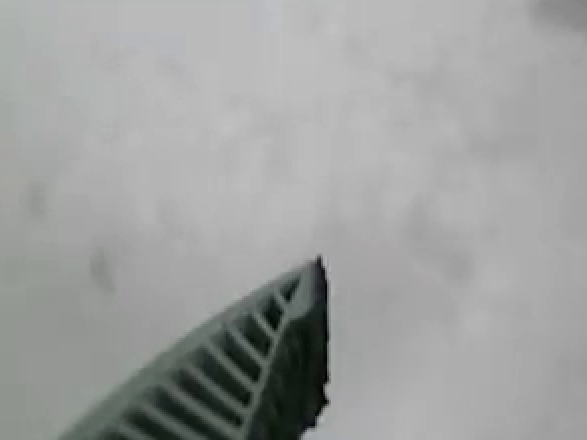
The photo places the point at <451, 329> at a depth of 20.8 cm.
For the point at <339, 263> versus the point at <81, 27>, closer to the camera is the point at <339, 263>.
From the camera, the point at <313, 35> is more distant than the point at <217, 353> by 13.8 cm.
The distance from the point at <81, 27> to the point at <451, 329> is 13.6 cm.
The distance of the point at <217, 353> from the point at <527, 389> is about 11.5 cm.
